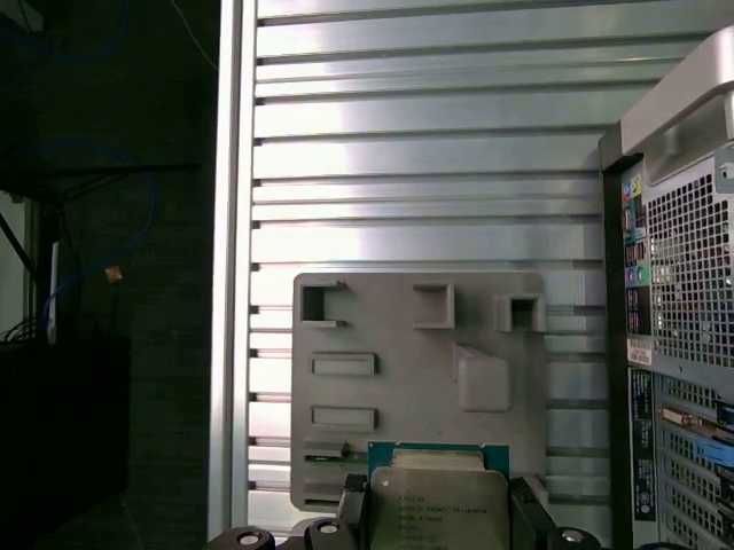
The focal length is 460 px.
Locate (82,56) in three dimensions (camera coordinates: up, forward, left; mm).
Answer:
(732, 1458, 928)

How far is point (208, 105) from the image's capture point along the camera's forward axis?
1.409 m

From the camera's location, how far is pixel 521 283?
394 mm

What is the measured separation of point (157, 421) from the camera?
54.57 inches

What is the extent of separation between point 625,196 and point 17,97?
183.2cm

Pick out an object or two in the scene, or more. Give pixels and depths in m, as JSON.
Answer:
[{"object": "tray", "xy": [419, 356], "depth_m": 0.397}, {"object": "cpu", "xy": [436, 499], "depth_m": 0.146}]

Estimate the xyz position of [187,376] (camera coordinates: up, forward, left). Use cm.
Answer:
(-28.9, 138.2, 55.0)

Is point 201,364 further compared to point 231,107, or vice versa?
point 201,364

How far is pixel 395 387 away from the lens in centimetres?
39.7

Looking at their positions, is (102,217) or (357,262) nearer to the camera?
(357,262)

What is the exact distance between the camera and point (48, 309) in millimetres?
1368

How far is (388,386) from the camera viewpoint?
39.7cm

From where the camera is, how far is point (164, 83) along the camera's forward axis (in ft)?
4.681

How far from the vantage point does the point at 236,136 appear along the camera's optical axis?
441 millimetres

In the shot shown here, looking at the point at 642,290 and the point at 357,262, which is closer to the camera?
the point at 642,290

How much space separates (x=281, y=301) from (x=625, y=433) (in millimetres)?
304

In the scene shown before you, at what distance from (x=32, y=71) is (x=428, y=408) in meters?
1.767

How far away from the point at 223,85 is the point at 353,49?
13.3cm
